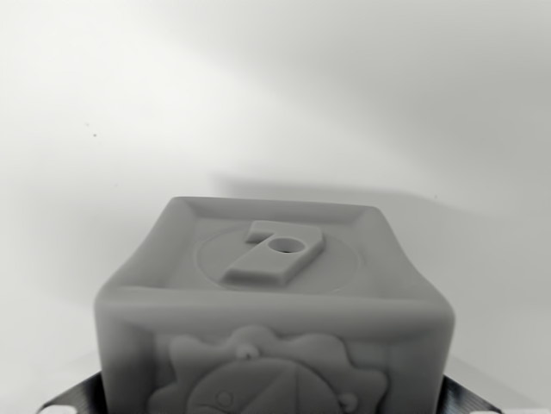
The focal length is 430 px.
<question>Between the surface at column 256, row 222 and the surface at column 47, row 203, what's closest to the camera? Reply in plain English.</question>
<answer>The surface at column 256, row 222 is closer.</answer>
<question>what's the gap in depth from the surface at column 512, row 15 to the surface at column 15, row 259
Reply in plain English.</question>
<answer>It's 2.0 cm farther away.</answer>
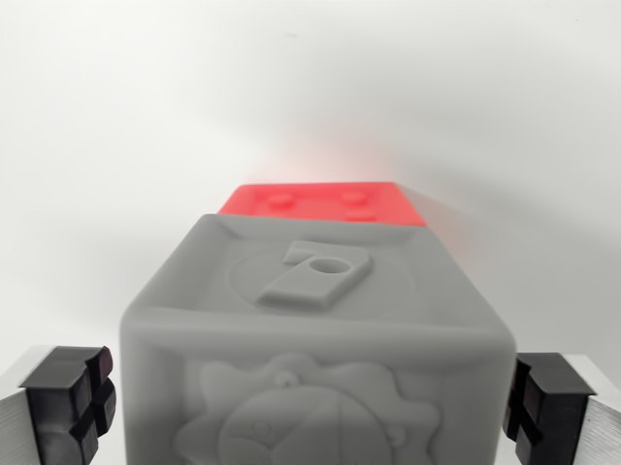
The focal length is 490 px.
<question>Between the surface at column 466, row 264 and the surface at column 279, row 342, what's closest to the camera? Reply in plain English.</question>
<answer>The surface at column 279, row 342 is closer.</answer>
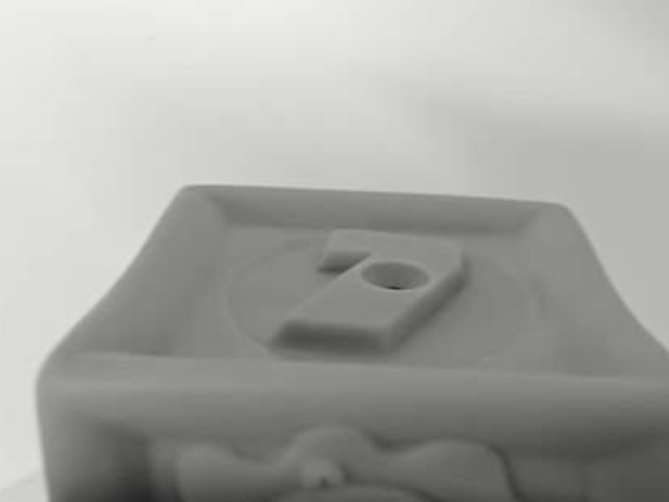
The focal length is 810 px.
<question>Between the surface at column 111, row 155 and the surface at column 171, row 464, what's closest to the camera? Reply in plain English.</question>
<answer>The surface at column 171, row 464 is closer.</answer>
